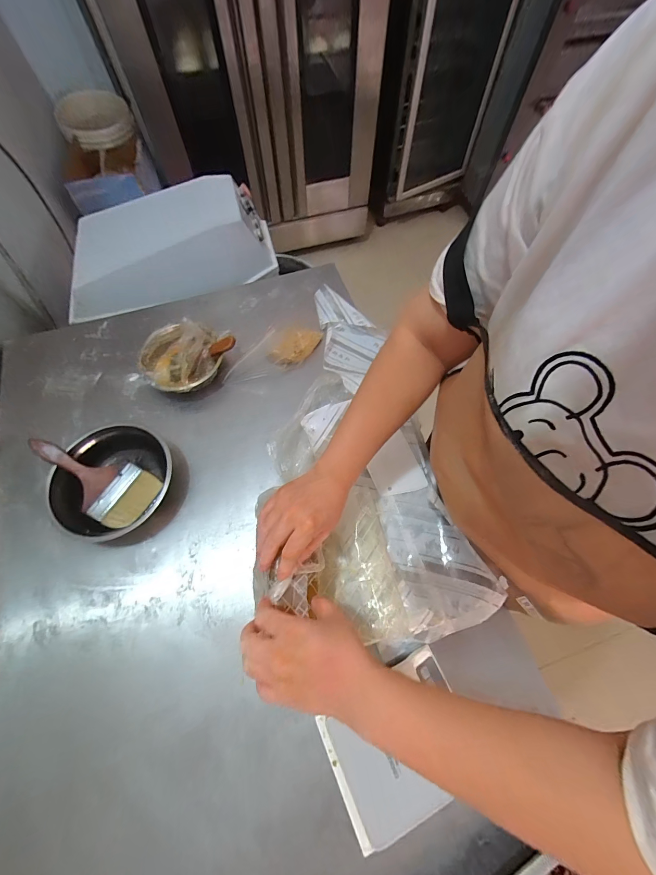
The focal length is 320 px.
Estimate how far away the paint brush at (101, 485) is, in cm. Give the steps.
Edge pixels: (29, 441), (151, 505)
Physical size across the line of sight: about 23.4 cm
Size in the image = sqrt((151 - 29)^2 + (505 - 441)^2) = 138 px
Depth = focal length * physical size / size in the image = 320 * 23.4 / 138 = 54.3 cm
